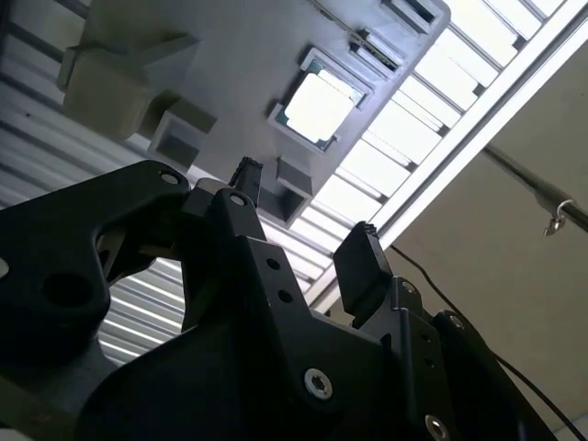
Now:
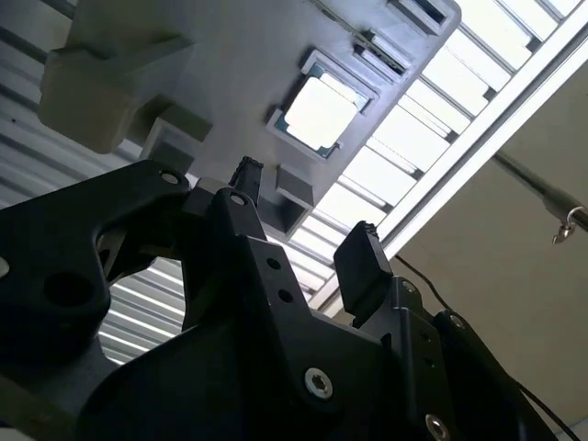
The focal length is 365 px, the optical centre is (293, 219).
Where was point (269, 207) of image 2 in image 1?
[270, 197]
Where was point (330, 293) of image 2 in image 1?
[328, 282]
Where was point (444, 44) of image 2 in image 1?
[434, 42]
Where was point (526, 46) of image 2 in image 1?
[513, 44]
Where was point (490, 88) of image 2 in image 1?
[479, 84]
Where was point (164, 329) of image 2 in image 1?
[169, 317]
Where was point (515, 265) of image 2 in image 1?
[513, 262]
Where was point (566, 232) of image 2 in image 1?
[556, 225]
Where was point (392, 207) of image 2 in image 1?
[387, 198]
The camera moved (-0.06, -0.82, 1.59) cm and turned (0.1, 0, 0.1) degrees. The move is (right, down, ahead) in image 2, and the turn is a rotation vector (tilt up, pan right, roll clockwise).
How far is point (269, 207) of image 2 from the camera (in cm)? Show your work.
Same point in image 1: (270, 197)
Lens distortion: small
Corrected for the turn = (270, 197) rotated by (-0.1, 0, -0.1) degrees = (270, 198)
Disparity in y = 198 − 207 = -9 px, too small to triangulate
Depth by eye ≈ 30.5 cm
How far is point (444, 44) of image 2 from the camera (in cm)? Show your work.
Same point in image 1: (434, 42)
Lens distortion: small
Corrected for the turn = (434, 42) rotated by (-0.1, 0, -0.1) degrees = (434, 43)
Disparity in x = 434 − 444 = -10 px
Pixels from centre = 434 − 293 = 141 px
Depth = (focal length × move right − pixels from centre × move ahead) ÷ disparity = (365 × (-0.06) − 141 × 1.59) ÷ (-10) = (-21.9 − 224.19) ÷ (-10) = -246.09 ÷ (-10) = 24.6 cm
